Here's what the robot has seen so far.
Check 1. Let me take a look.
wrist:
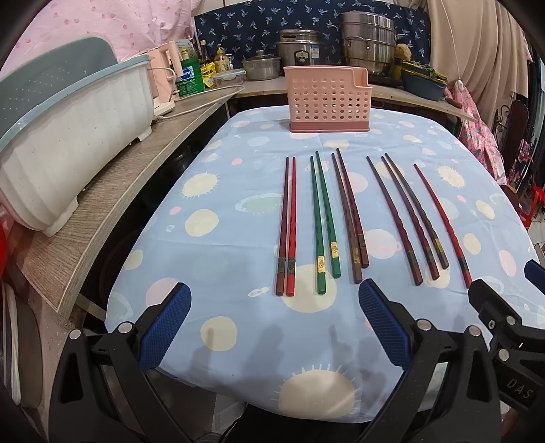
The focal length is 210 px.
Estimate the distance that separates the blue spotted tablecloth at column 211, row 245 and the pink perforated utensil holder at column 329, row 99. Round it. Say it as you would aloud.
thirty-six centimetres

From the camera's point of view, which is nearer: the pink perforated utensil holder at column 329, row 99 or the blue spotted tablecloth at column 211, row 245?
the blue spotted tablecloth

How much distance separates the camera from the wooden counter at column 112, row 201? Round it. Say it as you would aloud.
twenty-two centimetres

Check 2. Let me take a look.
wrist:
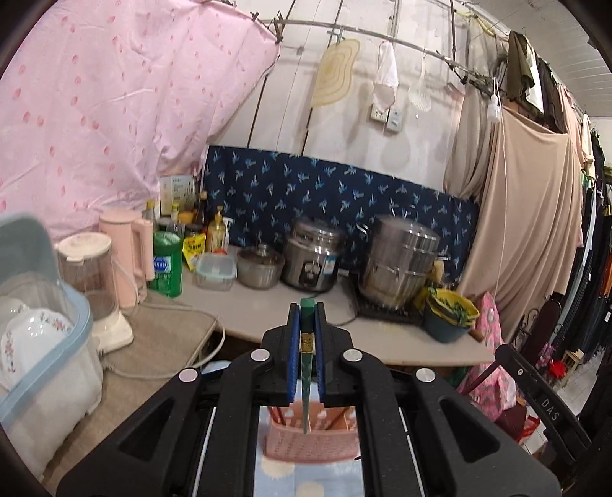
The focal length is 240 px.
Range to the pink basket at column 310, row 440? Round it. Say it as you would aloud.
twenty-seven centimetres

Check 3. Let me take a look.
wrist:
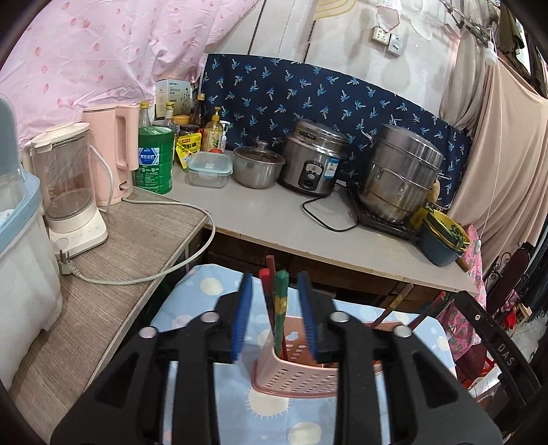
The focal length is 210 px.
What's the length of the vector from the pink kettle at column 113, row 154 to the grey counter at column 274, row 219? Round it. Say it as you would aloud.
forty-six centimetres

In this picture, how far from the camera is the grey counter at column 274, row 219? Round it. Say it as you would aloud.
fifty-nine centimetres

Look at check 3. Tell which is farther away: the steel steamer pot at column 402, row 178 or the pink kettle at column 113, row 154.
the steel steamer pot

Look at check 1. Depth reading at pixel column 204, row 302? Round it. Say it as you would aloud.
nineteen centimetres

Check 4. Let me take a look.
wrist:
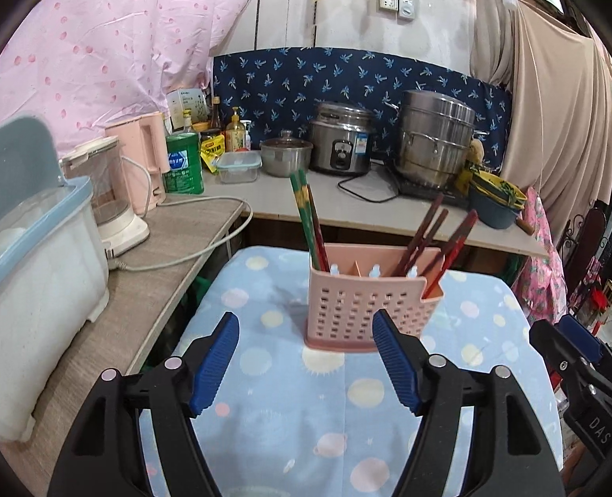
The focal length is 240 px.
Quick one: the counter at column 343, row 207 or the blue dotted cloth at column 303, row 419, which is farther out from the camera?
the counter

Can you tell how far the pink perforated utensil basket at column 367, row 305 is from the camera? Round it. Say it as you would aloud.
twenty-eight centimetres

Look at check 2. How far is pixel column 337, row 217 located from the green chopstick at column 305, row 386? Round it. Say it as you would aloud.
one hundred two centimetres

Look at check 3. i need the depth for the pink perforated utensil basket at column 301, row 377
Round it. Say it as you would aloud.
nineteen centimetres

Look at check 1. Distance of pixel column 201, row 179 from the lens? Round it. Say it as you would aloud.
thirty-four centimetres

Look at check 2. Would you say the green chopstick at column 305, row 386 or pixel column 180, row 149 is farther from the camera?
pixel column 180, row 149

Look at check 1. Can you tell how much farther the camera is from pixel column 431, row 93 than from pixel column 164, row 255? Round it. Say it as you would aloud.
thirty-five centimetres

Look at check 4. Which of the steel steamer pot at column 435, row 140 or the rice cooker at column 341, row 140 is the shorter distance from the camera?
the steel steamer pot

